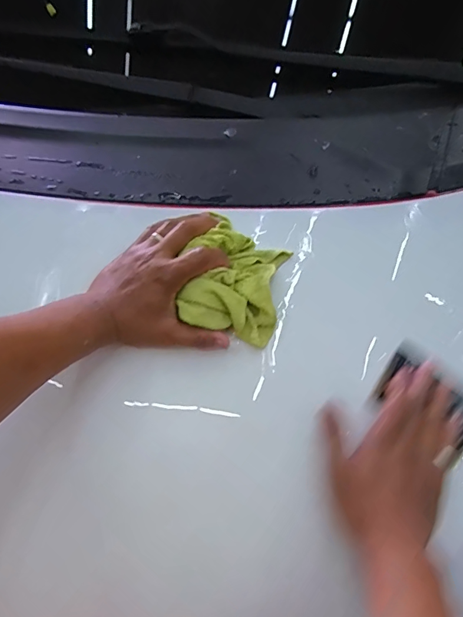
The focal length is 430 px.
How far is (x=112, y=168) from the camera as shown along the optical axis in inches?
21.75

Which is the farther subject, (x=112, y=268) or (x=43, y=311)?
(x=112, y=268)

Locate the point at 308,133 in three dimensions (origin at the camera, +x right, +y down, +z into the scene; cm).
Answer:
(9.8, -22.2, 54.8)

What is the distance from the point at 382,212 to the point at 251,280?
0.593 feet

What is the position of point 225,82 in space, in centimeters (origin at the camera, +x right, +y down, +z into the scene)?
(-0.9, -33.2, 63.4)

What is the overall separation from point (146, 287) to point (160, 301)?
0.065 feet

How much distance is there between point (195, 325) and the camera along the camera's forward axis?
0.435 meters

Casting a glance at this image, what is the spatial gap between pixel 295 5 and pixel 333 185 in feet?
7.021

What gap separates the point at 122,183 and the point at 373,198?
1.007 feet

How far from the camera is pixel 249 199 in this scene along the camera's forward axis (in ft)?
1.713

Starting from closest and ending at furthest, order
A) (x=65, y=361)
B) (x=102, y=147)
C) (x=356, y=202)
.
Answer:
(x=65, y=361)
(x=356, y=202)
(x=102, y=147)

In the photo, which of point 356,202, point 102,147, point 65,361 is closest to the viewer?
point 65,361

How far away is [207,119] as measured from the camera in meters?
0.579

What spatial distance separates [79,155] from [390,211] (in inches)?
15.77

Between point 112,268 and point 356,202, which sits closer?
point 112,268

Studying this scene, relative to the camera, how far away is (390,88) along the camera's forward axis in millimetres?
626

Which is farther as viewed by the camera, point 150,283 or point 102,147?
point 102,147

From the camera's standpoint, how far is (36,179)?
55.8 cm

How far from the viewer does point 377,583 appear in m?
0.338

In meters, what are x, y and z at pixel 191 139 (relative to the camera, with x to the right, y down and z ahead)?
(-0.053, -0.221, 0.565)

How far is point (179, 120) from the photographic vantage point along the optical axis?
1.913 ft

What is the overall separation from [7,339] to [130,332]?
0.401 feet

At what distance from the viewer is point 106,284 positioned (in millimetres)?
450
